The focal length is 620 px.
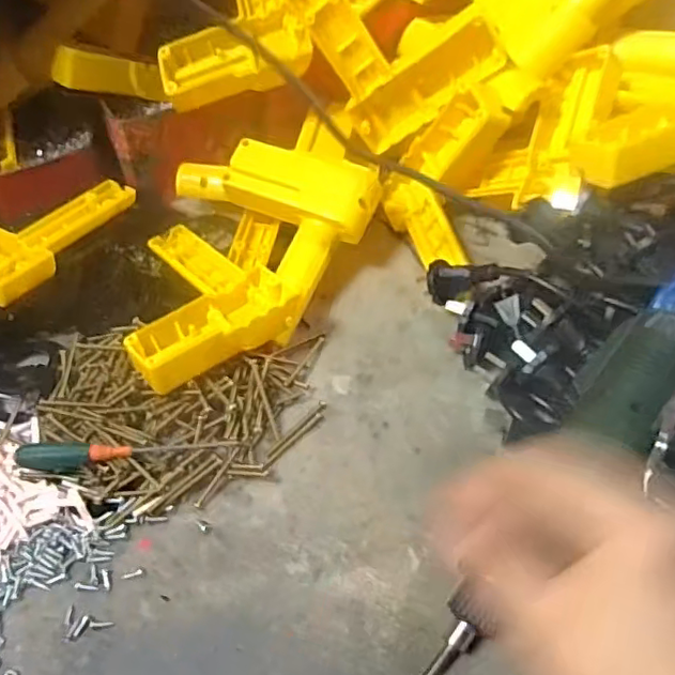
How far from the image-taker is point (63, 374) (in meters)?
0.433

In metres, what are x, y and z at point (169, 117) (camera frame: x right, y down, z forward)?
(-0.144, -0.178, 0.525)

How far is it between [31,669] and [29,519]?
91 millimetres

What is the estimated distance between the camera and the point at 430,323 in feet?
1.626

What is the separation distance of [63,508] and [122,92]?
35.3 centimetres

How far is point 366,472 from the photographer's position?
407 millimetres

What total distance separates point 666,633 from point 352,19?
444 mm

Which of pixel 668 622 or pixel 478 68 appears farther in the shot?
pixel 478 68

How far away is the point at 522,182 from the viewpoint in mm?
518

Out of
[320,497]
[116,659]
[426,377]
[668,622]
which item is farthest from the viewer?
[426,377]

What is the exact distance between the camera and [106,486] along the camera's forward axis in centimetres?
37.6

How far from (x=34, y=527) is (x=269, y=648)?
16.4 centimetres

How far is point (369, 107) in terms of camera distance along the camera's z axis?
1.765 ft

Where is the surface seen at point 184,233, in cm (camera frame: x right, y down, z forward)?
(-12.8, -8.1, 50.5)

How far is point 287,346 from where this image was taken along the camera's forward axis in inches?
18.32

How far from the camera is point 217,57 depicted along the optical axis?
515 mm

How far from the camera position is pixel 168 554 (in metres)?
0.360

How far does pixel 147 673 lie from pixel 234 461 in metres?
0.138

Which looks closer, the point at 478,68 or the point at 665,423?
the point at 665,423

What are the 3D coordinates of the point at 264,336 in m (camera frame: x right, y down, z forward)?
(-0.054, 0.002, 0.425)

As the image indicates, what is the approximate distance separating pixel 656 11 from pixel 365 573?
0.482 metres

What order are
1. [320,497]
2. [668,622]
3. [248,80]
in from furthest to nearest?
[248,80]
[320,497]
[668,622]
